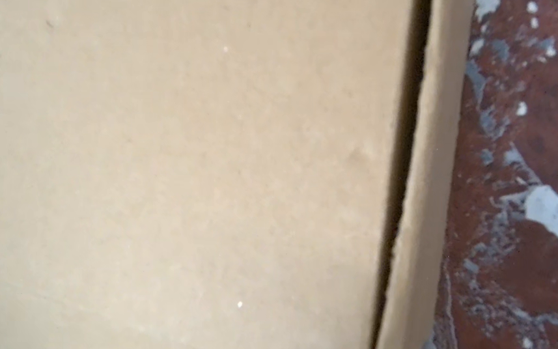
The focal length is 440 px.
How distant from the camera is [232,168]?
0.095m

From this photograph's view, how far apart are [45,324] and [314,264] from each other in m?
0.083

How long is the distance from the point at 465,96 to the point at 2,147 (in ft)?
0.423

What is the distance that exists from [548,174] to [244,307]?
84mm

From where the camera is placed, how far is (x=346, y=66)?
8.3cm

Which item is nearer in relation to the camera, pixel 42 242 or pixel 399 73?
pixel 399 73

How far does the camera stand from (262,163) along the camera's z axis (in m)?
0.092

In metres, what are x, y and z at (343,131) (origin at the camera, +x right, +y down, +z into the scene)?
(0.013, -0.007, 0.083)

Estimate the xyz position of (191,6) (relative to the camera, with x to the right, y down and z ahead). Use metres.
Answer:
(-0.019, -0.034, 0.101)

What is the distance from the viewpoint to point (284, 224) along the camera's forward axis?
8.9 cm

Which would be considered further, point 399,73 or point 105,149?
point 105,149

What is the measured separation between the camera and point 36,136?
0.124m

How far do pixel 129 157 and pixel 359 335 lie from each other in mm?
66

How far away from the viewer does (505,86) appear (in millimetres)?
115

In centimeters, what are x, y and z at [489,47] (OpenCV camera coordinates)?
(5.8, -3.3, 11.7)

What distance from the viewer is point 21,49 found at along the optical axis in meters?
0.127

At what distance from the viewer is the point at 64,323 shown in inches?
4.78

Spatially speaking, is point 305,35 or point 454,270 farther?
point 454,270

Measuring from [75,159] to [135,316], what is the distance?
0.040 metres

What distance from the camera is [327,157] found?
0.277ft

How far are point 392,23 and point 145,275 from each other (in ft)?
0.248
